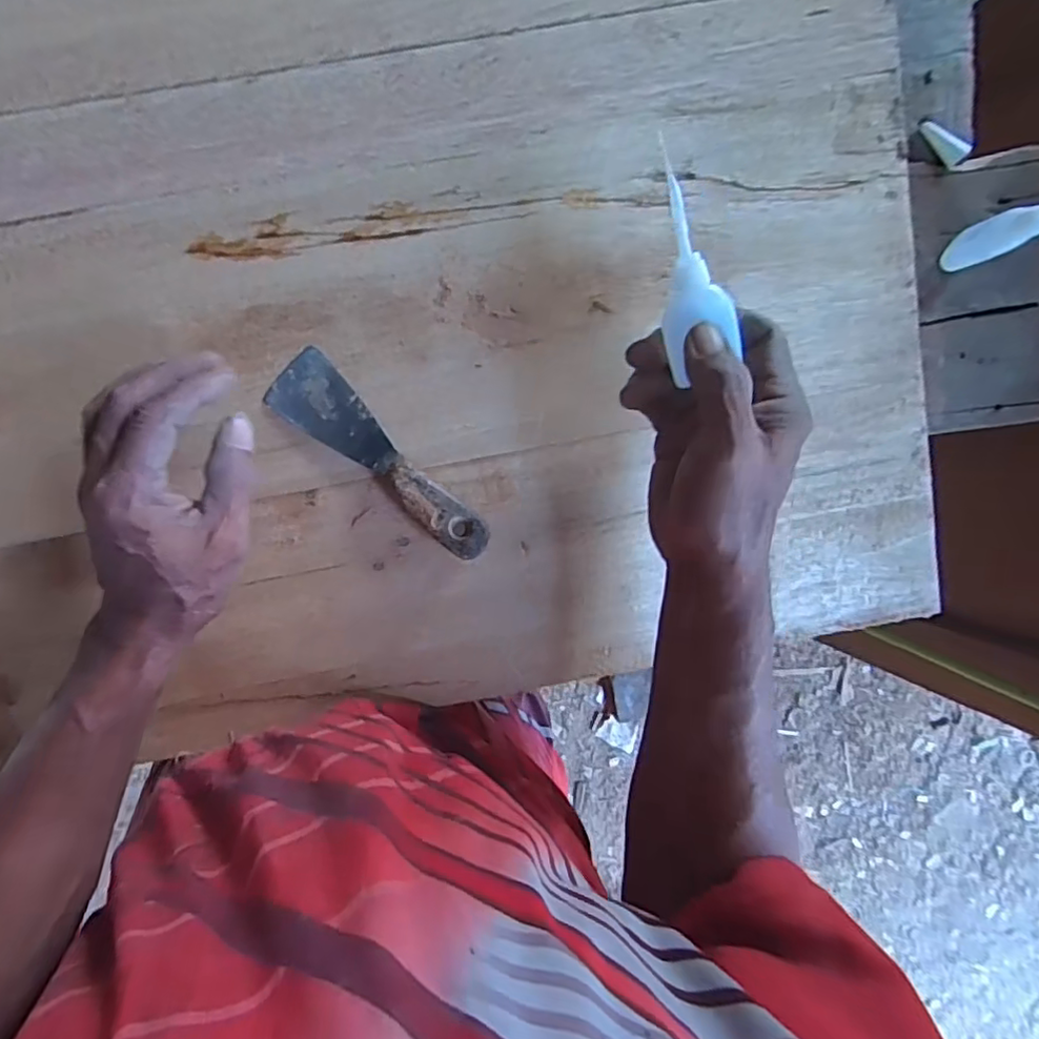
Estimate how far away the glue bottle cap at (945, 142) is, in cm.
42.6
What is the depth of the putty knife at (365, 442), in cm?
39.0
